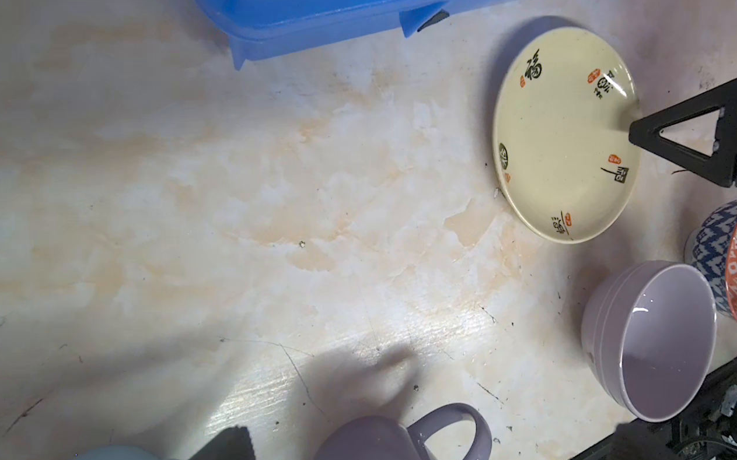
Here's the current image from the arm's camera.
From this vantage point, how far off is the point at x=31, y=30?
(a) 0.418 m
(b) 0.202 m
(b)
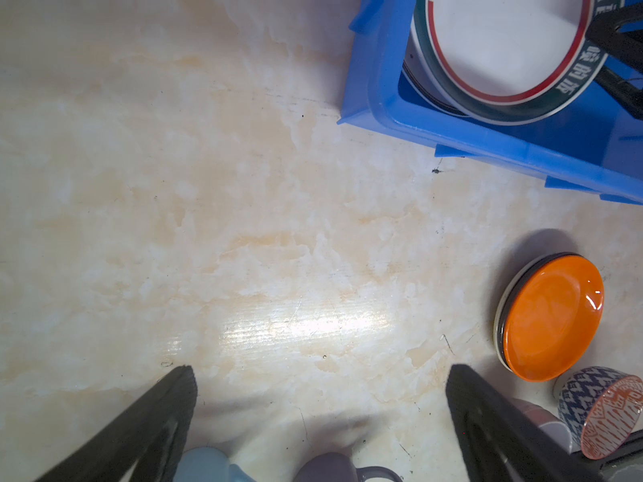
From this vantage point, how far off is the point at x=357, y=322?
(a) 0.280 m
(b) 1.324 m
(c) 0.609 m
(a)
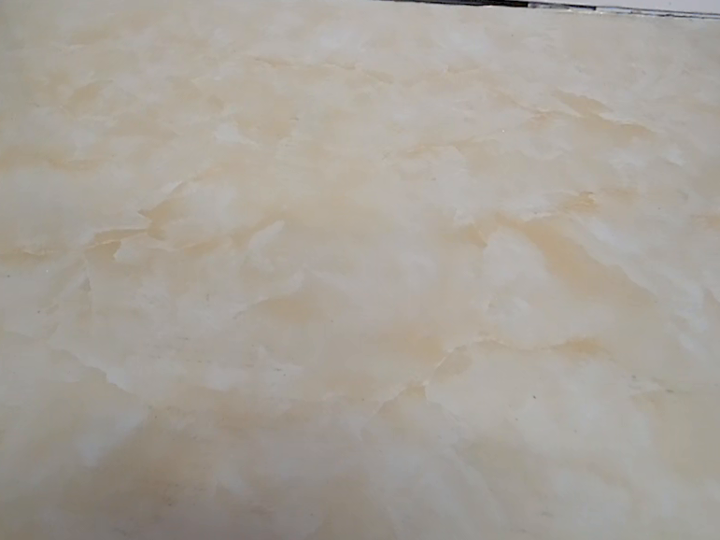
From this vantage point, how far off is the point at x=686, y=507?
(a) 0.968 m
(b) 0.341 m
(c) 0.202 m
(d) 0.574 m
(c)
